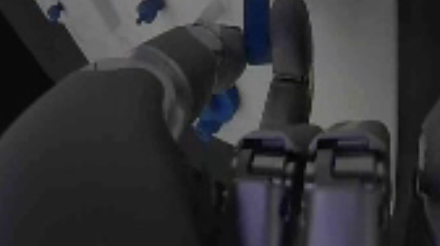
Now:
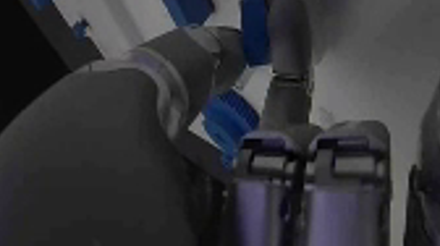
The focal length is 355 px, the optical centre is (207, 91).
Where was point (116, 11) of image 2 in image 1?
out of view
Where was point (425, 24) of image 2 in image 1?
out of view
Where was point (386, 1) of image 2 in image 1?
out of view
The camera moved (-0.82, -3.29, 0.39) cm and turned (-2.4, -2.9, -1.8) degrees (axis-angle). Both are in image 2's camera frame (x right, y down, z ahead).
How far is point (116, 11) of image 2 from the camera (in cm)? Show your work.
In image 1: out of view, so can't triangulate
Estimated depth: about 25.7 cm
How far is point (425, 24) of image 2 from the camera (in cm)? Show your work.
In image 1: out of view, so can't triangulate
Estimated depth: about 10.4 cm
